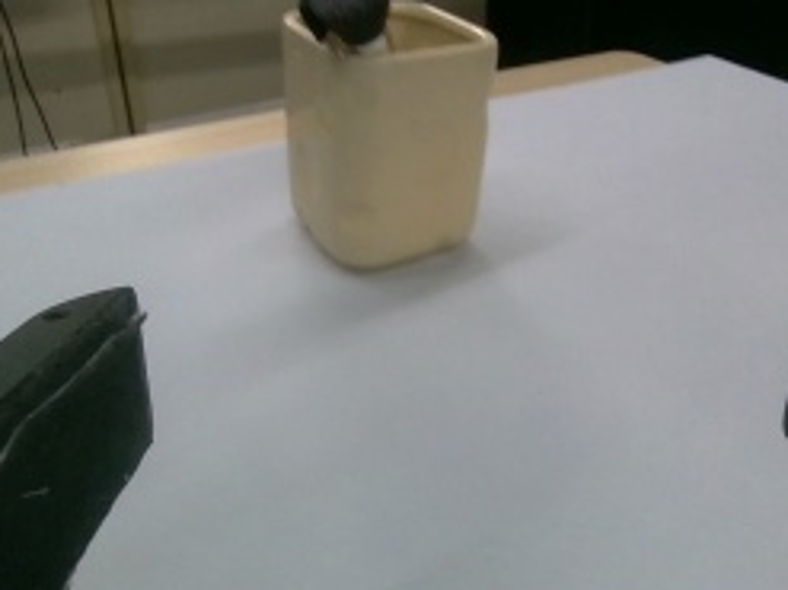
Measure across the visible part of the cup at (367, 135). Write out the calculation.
Real size: about 9.5 cm
Opposite edges: (289, 139), (487, 129)
Size in the image = sqrt((487 - 289)^2 + (139 - 129)^2) = 198 px
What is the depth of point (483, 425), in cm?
26.1
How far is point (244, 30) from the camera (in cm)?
153.8
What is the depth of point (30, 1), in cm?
126.1
